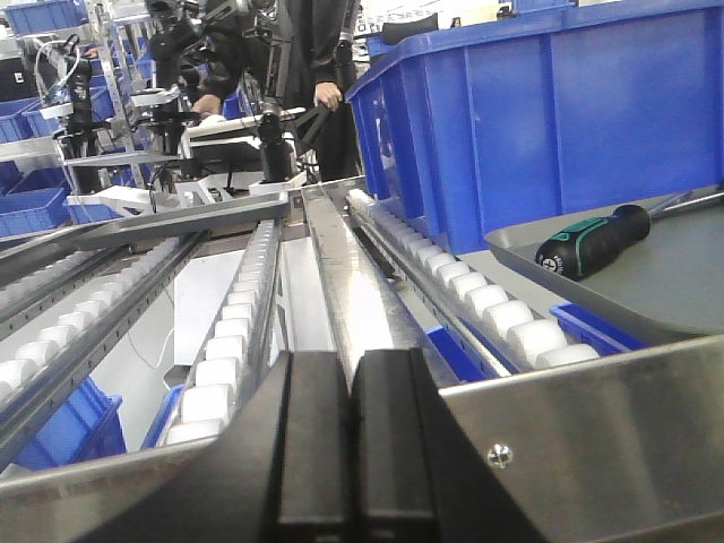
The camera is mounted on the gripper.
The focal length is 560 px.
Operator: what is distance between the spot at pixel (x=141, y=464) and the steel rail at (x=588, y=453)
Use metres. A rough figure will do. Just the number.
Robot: 0.15
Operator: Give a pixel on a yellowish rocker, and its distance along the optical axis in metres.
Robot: not found
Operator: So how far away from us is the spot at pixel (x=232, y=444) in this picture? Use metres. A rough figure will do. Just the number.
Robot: 0.08
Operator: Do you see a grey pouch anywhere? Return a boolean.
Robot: false
